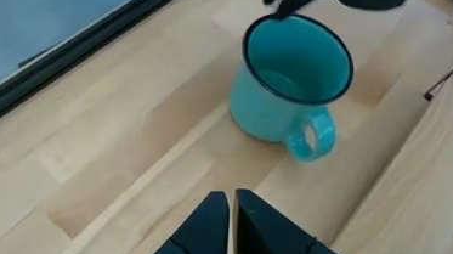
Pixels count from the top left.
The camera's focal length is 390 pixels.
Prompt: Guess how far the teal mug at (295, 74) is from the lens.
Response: Approximately 0.438m

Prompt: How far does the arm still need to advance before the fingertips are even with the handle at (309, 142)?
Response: Approximately 0.267m

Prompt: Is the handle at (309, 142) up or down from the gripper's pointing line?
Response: Down

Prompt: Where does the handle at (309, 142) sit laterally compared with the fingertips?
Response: Right by 0.101m

